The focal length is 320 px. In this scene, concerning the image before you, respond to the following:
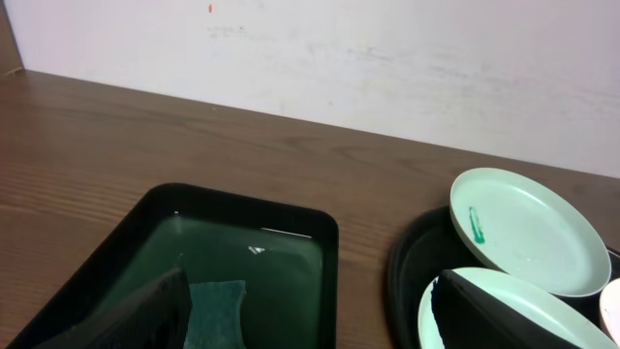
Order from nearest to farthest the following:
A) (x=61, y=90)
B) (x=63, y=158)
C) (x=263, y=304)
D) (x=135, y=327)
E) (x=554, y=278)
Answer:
(x=135, y=327)
(x=263, y=304)
(x=554, y=278)
(x=63, y=158)
(x=61, y=90)

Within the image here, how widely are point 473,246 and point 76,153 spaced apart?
492 millimetres

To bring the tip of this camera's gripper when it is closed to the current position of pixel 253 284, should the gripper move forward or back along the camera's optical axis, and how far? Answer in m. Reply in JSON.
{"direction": "forward", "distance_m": 0.185}

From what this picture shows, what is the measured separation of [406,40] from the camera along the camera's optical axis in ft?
1.705

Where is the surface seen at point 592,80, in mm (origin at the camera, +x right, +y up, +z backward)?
(505, 170, -562)

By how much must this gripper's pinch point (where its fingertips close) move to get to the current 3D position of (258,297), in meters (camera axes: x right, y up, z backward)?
(-0.046, -0.071, -0.175)

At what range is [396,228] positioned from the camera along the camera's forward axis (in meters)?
0.386

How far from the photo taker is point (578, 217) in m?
0.390

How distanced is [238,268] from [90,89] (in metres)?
0.489

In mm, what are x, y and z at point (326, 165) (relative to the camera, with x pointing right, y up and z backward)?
(22, 15, -484)

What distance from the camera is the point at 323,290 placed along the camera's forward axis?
285 millimetres

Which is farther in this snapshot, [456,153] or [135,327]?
[456,153]

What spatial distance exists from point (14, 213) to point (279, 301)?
27.0 centimetres

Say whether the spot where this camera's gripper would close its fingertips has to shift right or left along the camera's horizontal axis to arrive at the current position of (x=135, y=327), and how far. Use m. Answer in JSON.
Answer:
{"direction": "left", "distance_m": 0.038}

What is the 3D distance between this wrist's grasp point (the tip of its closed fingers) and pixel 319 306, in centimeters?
19.4

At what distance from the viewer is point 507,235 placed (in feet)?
1.253

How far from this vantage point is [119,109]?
1.706 ft

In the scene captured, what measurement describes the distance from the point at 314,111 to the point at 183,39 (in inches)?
9.95

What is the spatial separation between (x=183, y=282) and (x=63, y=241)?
0.876 ft

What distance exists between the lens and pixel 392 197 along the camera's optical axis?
443 mm

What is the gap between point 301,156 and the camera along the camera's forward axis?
493 millimetres

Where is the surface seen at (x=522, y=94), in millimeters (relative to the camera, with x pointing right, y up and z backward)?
(388, 149, -575)

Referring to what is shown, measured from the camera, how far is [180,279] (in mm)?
91

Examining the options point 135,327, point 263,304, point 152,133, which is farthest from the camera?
point 152,133

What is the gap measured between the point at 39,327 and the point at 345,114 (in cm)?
51.1

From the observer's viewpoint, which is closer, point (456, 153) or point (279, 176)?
point (279, 176)

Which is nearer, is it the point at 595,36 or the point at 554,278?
the point at 554,278
